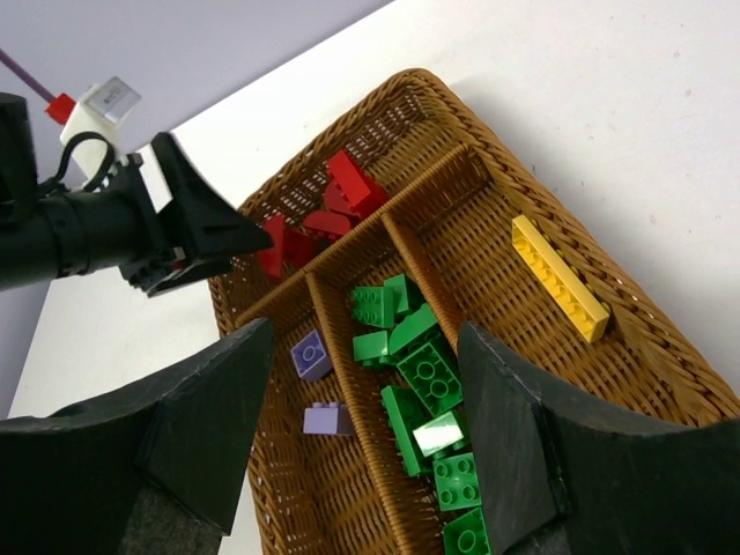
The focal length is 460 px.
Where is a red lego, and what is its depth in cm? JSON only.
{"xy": [363, 193], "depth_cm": 37.0}
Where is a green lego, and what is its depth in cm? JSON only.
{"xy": [405, 409], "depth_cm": 32.4}
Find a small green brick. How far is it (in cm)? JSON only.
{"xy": [374, 301], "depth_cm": 35.1}
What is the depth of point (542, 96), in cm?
40.2
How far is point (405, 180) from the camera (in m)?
0.436
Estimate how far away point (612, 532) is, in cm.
5.6
